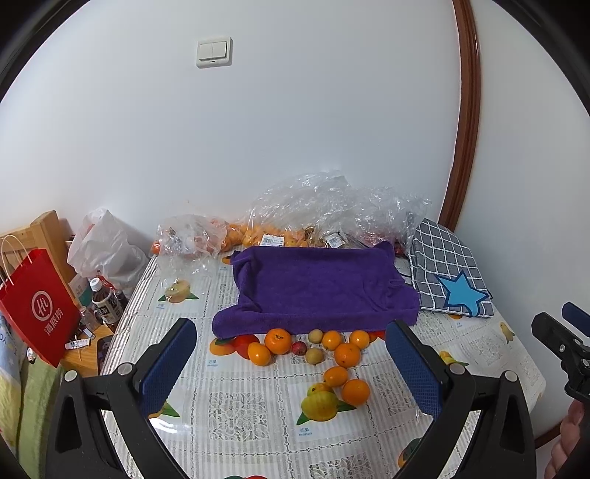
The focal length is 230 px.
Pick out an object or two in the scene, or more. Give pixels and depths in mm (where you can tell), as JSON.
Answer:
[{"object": "red paper bag", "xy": [36, 310]}, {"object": "small red fruit", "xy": [299, 347], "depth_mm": 332}, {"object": "purple towel", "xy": [317, 291], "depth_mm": 458}, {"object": "fruit-print tablecloth", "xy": [243, 405], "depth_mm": 257}]

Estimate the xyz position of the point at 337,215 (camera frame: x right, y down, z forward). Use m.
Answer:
(0.122, -0.105, 0.591)

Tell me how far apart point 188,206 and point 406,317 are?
2.024 ft

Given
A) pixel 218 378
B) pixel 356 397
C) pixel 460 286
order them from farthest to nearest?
1. pixel 460 286
2. pixel 218 378
3. pixel 356 397

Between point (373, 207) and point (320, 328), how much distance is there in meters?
0.350

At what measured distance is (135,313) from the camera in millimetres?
367

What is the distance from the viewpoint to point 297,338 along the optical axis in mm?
365

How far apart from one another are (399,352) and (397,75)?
0.717 m

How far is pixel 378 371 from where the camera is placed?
0.312 m

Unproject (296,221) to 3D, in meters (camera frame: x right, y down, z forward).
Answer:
(0.013, -0.090, 0.602)

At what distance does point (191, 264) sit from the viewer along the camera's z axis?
1.587 ft

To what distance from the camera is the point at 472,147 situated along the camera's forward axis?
0.526m

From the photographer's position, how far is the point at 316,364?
0.325 m

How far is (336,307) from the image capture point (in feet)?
1.395

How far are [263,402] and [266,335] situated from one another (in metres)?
0.107

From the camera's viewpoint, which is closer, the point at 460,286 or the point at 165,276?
the point at 165,276

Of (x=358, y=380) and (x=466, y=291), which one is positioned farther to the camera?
(x=466, y=291)

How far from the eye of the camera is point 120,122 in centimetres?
41.5
